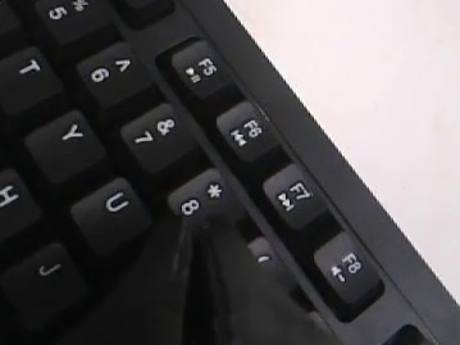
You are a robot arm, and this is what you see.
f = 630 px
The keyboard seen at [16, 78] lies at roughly 15 cm from the camera.
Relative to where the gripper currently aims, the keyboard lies 4 cm left and 3 cm up.
